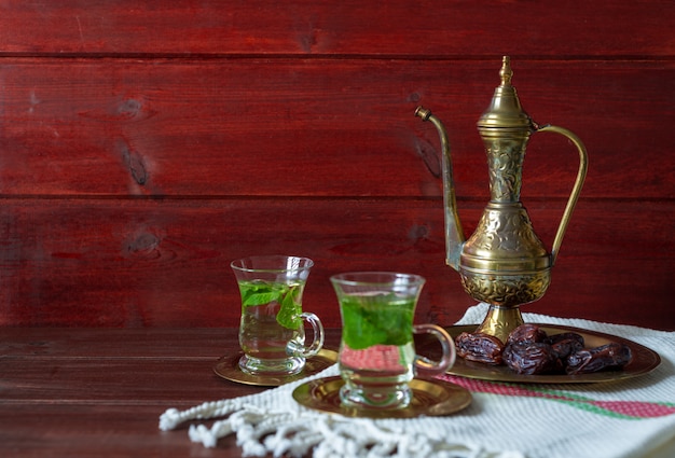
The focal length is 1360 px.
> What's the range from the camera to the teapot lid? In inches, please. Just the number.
41.1
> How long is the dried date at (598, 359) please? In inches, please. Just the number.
1.9
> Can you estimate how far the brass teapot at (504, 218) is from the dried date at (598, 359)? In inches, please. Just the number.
5.2
